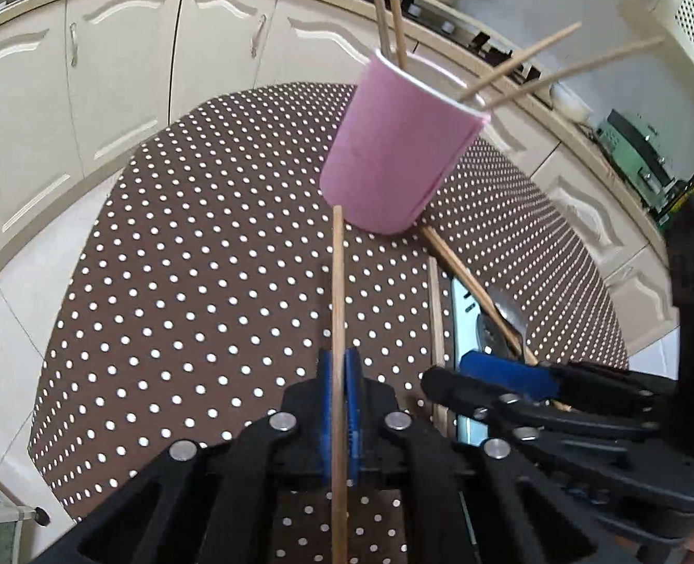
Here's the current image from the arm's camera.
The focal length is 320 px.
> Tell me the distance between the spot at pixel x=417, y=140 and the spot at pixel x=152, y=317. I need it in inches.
approximately 6.5in
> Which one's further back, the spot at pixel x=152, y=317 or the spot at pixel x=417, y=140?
the spot at pixel x=417, y=140
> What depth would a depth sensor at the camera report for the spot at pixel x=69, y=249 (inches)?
approximately 29.2in
